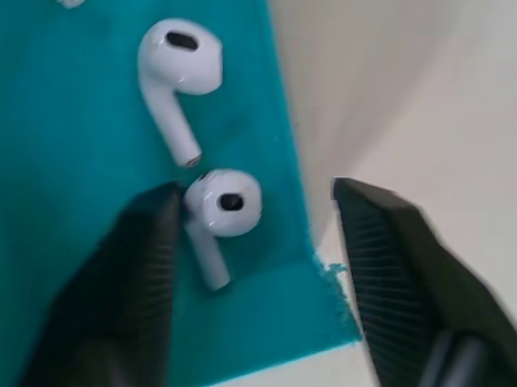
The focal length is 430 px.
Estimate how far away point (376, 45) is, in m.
0.12
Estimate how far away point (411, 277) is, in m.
0.07
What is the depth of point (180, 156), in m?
0.11
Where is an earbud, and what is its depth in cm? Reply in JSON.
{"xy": [180, 59], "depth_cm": 9.7}
